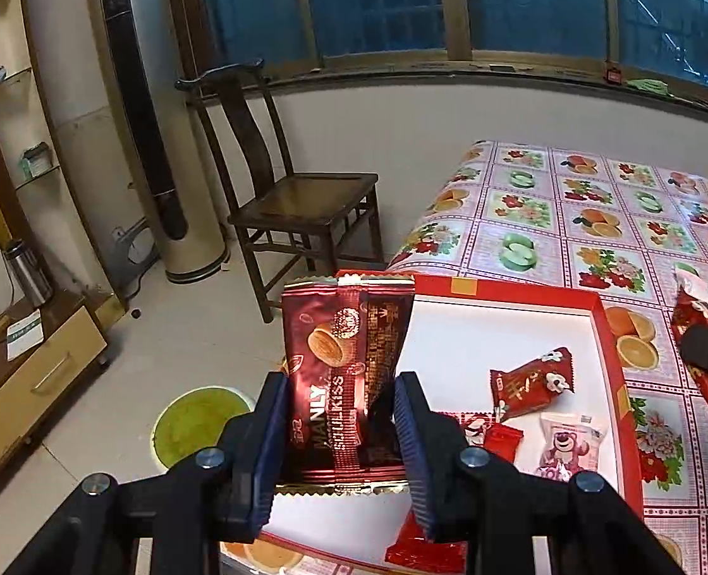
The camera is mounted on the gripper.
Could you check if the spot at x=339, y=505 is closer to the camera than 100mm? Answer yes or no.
No.

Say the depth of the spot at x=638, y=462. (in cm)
Depth: 18.1cm.

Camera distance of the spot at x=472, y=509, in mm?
64mm.

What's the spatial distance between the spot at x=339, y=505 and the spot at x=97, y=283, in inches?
Approximately 75.8in.

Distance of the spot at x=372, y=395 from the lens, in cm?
Estimated at 11.0cm.

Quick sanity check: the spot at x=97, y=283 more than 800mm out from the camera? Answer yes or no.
Yes.

